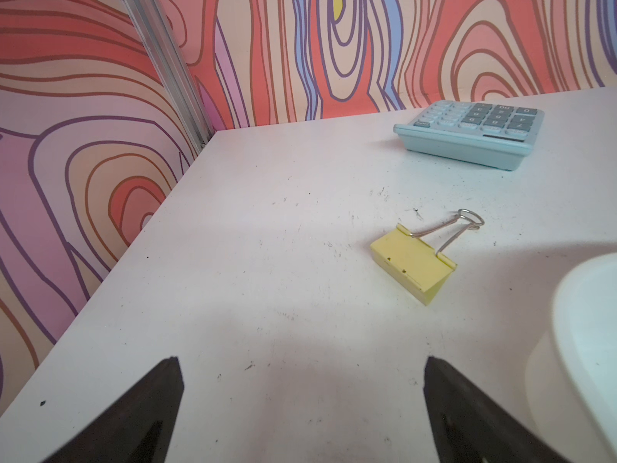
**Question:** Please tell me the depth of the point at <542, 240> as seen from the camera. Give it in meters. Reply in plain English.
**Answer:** Looks like 0.206 m.

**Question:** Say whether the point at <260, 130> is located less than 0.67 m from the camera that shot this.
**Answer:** yes

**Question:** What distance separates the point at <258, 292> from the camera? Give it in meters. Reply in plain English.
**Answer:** The camera is 0.218 m from the point at <258, 292>.

